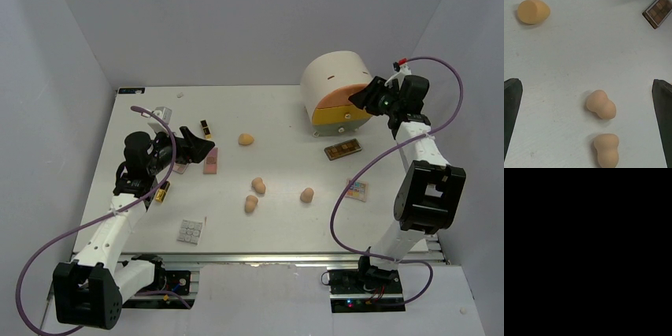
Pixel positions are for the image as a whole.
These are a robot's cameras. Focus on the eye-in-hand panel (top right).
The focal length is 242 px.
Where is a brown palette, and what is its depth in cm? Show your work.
Pixel: (658, 10)
Endpoints: (651, 2), (666, 18)
Size in the image = √((666 - 651)² + (18 - 2)²) = 22 px
True size ≈ 5.5 cm
Distance from the camera = focal length · true size / size in the image = 242 · 5.5 / 22 = 60.5 cm
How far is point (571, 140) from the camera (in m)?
0.371
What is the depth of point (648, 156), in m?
0.436
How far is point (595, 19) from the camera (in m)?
0.498
